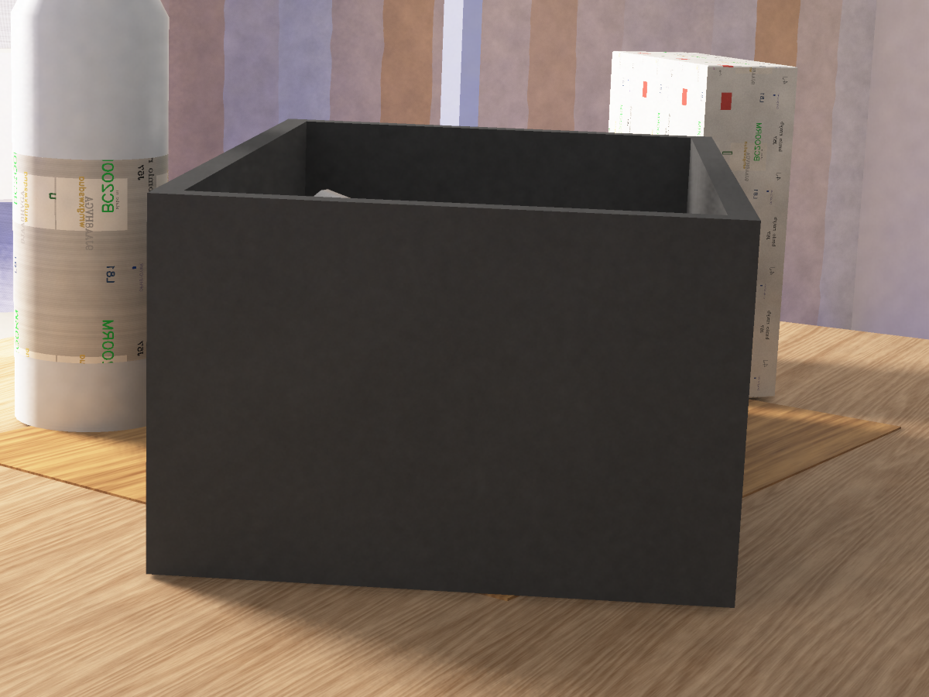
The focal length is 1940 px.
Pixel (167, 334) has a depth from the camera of 83.8 centimetres.
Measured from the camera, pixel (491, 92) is 484.9 centimetres away.
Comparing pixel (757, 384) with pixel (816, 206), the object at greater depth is pixel (816, 206).
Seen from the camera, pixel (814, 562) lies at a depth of 91.6 centimetres.
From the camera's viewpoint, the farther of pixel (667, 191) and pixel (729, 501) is pixel (667, 191).
